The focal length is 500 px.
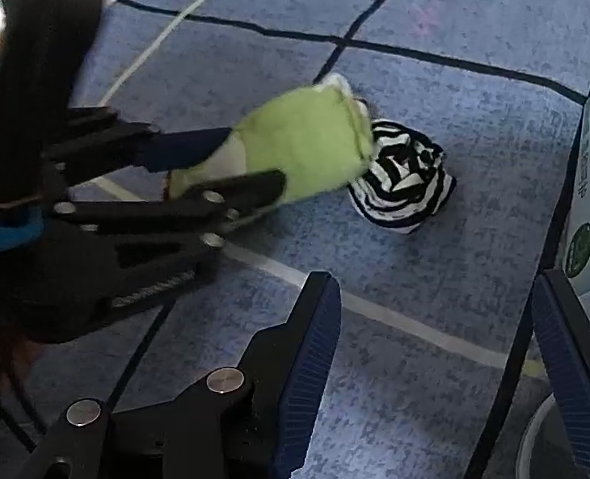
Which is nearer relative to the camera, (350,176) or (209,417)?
(209,417)

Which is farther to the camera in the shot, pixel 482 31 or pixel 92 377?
pixel 482 31

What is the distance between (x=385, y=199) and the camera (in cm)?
22.1

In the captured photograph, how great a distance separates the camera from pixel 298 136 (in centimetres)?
23.2

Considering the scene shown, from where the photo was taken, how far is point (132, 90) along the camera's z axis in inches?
13.86

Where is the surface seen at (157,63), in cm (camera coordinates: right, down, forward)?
(-11.3, -12.9, 36.1)

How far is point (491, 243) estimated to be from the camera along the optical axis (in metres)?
0.216

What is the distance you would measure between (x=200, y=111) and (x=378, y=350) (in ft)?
0.637

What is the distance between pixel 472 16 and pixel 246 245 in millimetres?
215

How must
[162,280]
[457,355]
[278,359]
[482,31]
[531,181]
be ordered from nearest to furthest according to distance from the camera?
[278,359]
[162,280]
[457,355]
[531,181]
[482,31]

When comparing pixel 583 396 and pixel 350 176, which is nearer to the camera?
pixel 583 396

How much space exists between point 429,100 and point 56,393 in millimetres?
271

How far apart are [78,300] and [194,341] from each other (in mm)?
99

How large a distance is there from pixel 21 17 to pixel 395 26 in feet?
0.876

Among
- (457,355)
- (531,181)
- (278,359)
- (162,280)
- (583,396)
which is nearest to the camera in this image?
(583,396)

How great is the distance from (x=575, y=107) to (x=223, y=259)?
0.685 ft

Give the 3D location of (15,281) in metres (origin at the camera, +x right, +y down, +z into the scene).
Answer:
(-0.088, 0.016, 0.138)

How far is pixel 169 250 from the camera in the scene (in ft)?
0.576

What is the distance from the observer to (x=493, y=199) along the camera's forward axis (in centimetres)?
22.6

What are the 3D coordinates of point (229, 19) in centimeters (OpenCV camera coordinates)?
(-5.9, -16.8, 36.4)

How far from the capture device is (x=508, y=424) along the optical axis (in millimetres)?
179

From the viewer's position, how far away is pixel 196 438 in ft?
0.245

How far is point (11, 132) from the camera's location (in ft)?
0.384
